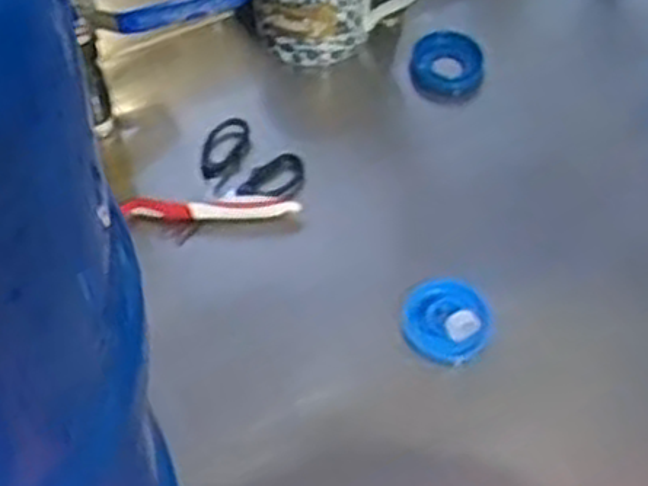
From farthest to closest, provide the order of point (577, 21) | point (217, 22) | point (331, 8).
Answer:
1. point (577, 21)
2. point (217, 22)
3. point (331, 8)

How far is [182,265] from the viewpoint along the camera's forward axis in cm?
73.5

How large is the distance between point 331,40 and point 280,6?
0.158 feet

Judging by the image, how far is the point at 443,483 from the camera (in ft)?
2.033

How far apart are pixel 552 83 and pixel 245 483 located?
24.51 inches

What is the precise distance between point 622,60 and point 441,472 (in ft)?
1.738

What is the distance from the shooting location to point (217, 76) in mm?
881

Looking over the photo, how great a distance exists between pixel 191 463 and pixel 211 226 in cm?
17.6

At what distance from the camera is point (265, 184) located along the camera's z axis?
747 mm

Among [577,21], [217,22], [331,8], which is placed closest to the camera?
[331,8]

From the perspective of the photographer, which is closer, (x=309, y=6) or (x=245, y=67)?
(x=309, y=6)

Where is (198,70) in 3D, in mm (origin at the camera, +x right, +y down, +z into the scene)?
(-106, -146, 883)

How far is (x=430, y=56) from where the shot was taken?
812 millimetres

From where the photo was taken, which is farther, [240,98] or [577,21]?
[577,21]

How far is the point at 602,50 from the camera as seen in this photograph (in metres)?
1.015

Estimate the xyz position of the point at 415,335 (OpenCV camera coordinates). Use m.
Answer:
(0.059, 0.059, 0.681)

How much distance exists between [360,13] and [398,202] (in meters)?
0.160

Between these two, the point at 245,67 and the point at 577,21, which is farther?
the point at 577,21

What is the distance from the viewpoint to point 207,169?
29.74 inches

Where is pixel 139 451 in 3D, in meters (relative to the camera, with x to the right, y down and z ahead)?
(-0.065, 0.073, 0.369)

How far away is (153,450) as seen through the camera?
0.390 metres

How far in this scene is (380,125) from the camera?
2.882ft

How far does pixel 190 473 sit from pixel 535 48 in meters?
0.644
